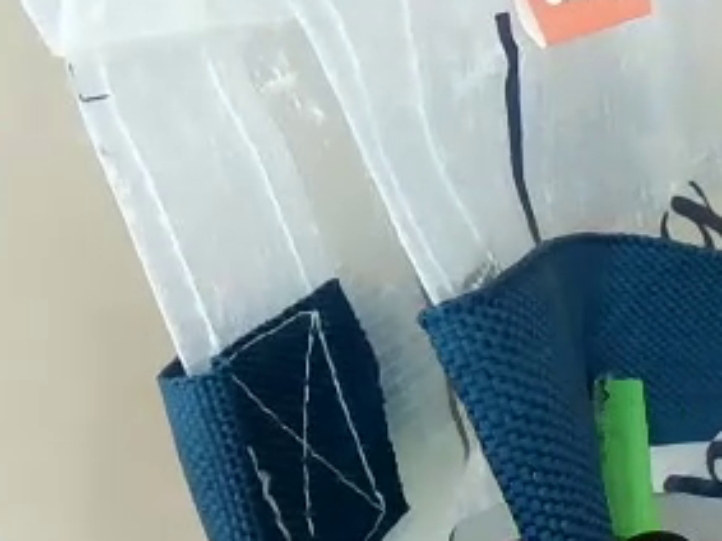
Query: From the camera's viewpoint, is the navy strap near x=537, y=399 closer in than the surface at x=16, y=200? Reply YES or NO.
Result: YES
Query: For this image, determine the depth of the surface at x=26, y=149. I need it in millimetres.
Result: About 526 millimetres.
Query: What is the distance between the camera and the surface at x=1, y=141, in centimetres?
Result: Somewhere near 54 centimetres.
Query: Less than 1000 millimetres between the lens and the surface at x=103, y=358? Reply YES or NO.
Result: YES
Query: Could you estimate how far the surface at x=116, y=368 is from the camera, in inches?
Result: The depth is 22 inches.
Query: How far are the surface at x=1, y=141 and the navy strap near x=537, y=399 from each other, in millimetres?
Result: The distance is about 504 millimetres.
